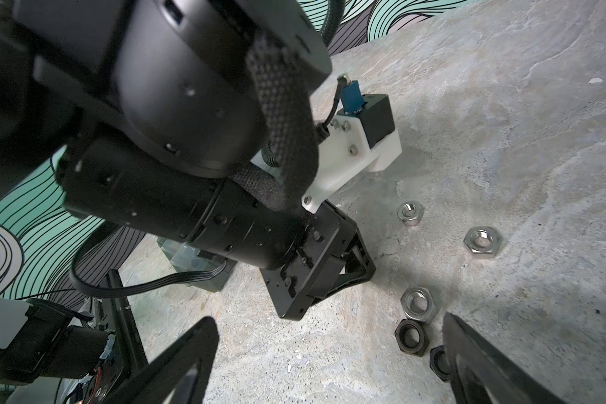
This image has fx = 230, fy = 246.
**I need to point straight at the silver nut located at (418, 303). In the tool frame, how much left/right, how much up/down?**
Right by 7.5 centimeters; down by 6.7 centimeters.

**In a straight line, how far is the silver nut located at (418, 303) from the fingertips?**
12.1 centimeters.

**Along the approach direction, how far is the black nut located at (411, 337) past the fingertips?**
4.8 centimeters.

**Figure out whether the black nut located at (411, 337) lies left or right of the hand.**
Right.

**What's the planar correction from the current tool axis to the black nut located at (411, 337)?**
Right by 6.6 centimeters; down by 8.0 centimeters.

